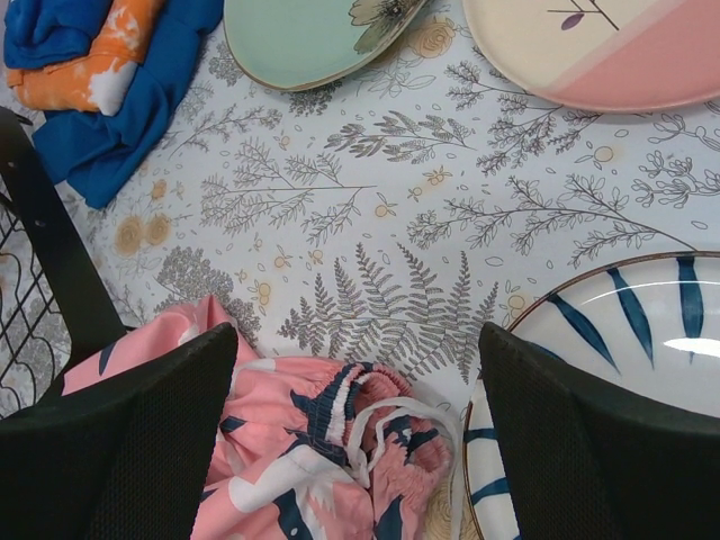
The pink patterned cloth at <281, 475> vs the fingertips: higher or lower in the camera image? lower
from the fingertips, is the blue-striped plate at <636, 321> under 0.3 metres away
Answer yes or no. yes
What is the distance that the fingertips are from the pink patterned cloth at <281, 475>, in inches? 4.2
